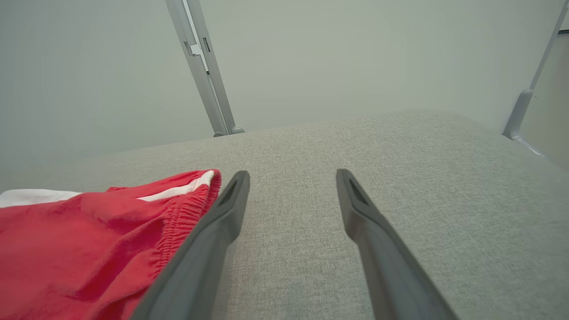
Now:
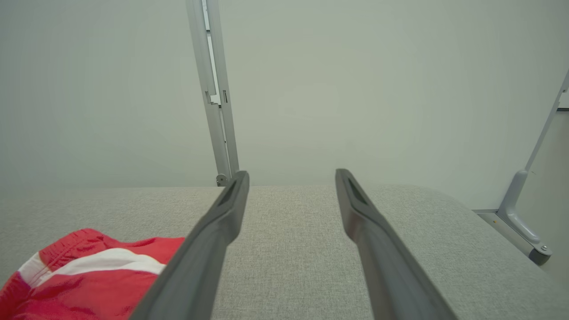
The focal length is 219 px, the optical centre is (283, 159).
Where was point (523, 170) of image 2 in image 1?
[528, 89]
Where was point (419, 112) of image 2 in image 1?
[418, 36]
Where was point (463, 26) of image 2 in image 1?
out of view
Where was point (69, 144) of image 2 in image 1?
[57, 123]
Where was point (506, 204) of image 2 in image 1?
[511, 127]
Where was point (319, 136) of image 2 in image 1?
[314, 77]
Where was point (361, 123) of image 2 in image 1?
[357, 56]
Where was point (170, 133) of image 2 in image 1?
[156, 95]
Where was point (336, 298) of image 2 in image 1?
hidden
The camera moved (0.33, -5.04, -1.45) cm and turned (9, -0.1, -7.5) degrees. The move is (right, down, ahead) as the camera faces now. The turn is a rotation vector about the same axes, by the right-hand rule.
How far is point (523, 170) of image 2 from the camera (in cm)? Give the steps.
Match in image 1: (528, 89)
Lens distortion: too large to triangulate
Depth by eye ≈ 68.1 cm
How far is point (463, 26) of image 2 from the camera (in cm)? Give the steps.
Match in image 1: out of view, so can't triangulate
Depth by eye ≈ 53.4 cm
